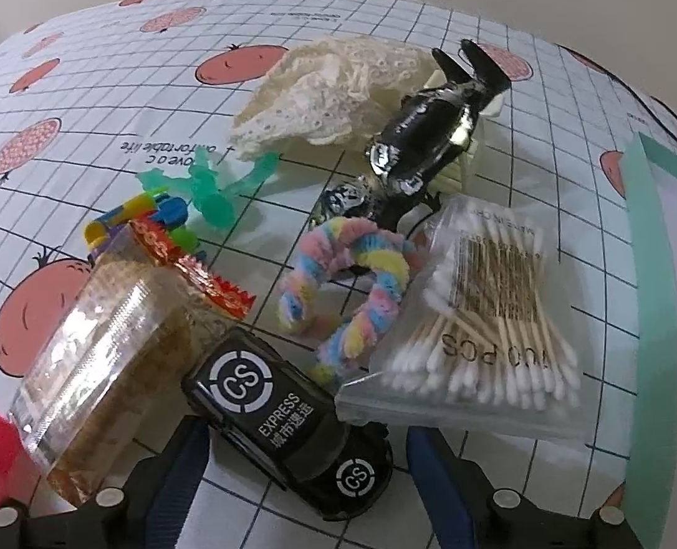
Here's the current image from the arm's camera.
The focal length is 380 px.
<question>How far off is the spot at pixel (611, 156) from whoever took this picture in inches?</question>
<answer>~8.5 in</answer>
<question>which one closer to camera, the spot at pixel (497, 323) or the spot at pixel (512, 188)?</question>
<answer>the spot at pixel (497, 323)</answer>
<question>The spot at pixel (124, 429) is how far from the camera in inches?</question>
<answer>~4.0 in</answer>
<question>What depth does the camera see the spot at pixel (340, 206) at in inches?</question>
<answer>~5.3 in</answer>
